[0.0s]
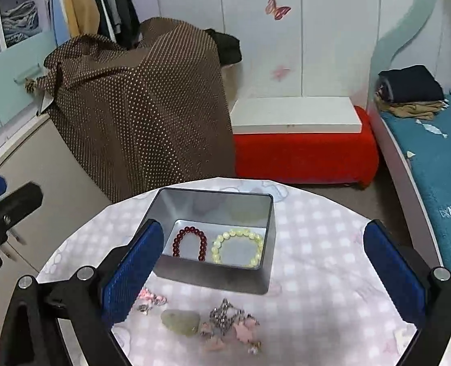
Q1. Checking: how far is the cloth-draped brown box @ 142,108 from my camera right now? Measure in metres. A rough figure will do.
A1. The photo places the cloth-draped brown box @ 142,108 at a depth of 0.62 m.

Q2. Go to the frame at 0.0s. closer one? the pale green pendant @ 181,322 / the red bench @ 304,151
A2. Of the red bench @ 304,151 and the pale green pendant @ 181,322, the one nearer the lens is the pale green pendant.

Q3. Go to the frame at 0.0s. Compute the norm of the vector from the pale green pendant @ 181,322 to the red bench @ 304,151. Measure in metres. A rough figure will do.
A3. The Euclidean distance from the pale green pendant @ 181,322 to the red bench @ 304,151 measures 0.98 m.

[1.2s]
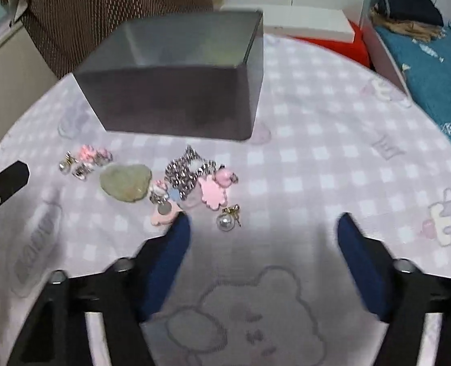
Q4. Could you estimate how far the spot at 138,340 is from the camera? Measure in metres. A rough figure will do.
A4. Seen from the camera, the spot at 138,340 lies at a depth of 0.05 m.

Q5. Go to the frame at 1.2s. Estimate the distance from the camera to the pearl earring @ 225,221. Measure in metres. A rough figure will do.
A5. The pearl earring @ 225,221 sits 0.16 m from the camera.

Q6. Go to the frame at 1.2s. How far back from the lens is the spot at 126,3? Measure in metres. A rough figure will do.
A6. The spot at 126,3 sits 0.45 m from the camera.

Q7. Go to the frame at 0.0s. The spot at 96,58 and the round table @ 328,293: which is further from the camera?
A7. Given the spot at 96,58 and the round table @ 328,293, the farther one from the lens is the spot at 96,58.

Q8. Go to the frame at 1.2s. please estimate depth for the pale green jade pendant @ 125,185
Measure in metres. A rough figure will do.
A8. The pale green jade pendant @ 125,185 is at a depth of 0.17 m.

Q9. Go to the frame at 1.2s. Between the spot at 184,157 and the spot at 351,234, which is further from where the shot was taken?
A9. Of the spot at 351,234 and the spot at 184,157, the one with the larger depth is the spot at 184,157.

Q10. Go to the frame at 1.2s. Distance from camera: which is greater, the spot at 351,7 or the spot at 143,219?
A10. Comparing the spot at 143,219 and the spot at 351,7, the more distant object is the spot at 351,7.

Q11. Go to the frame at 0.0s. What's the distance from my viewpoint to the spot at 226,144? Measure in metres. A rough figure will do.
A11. Looking through the camera, the spot at 226,144 is about 1.06 m away.

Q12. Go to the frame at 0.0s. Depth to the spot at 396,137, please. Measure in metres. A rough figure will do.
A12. Seen from the camera, the spot at 396,137 lies at a depth of 0.82 m.

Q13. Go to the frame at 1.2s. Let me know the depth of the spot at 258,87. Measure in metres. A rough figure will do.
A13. From where the picture was taken, the spot at 258,87 is about 0.19 m away.

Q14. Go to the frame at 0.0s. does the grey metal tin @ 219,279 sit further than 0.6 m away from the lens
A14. Nope.

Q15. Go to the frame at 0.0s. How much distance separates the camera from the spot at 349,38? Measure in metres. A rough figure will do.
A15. The distance from the camera to the spot at 349,38 is 0.96 m.

